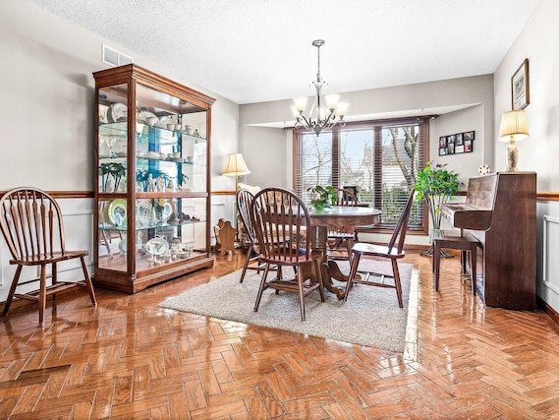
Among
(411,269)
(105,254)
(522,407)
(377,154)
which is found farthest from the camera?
(377,154)

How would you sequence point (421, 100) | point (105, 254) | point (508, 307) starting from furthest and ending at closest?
1. point (421, 100)
2. point (105, 254)
3. point (508, 307)

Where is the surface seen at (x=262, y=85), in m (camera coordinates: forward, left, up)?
(4.89, 0.25, 1.88)

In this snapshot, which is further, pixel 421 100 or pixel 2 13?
pixel 421 100

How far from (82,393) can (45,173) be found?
2.18 metres

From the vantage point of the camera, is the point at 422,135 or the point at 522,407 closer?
the point at 522,407

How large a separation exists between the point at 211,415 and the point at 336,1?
302 centimetres

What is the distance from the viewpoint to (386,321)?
2287mm

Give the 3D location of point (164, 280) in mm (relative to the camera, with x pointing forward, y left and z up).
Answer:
(3354, 1182, -726)

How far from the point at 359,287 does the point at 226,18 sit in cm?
280

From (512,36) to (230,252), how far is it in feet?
13.7

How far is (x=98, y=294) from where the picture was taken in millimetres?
2996

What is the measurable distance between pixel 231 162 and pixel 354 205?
2161 mm

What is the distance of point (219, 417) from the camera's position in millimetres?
1317

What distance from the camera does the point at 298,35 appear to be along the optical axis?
10.9 feet

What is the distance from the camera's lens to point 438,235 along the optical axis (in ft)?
11.3

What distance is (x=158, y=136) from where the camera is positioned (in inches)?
136

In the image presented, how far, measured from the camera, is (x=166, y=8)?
9.35ft

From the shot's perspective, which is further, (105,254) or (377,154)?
(377,154)

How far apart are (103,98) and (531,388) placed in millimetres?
3882

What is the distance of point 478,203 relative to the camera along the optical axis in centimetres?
316

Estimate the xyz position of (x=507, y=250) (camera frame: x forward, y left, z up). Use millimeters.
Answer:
(2587, -1826, -322)

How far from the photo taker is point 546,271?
97.7 inches
